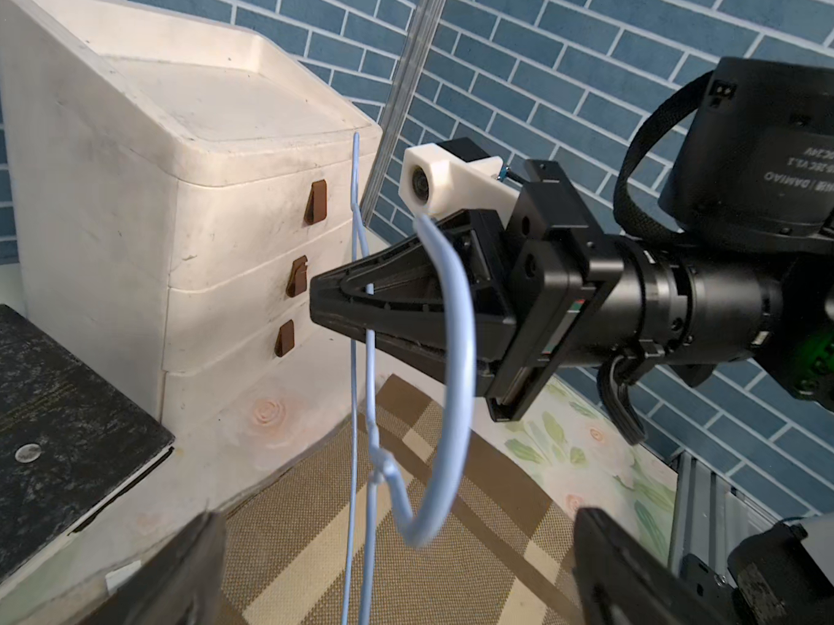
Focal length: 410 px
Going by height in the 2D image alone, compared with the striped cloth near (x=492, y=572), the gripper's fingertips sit higher.
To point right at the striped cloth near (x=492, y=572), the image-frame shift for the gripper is down.
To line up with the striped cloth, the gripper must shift right.
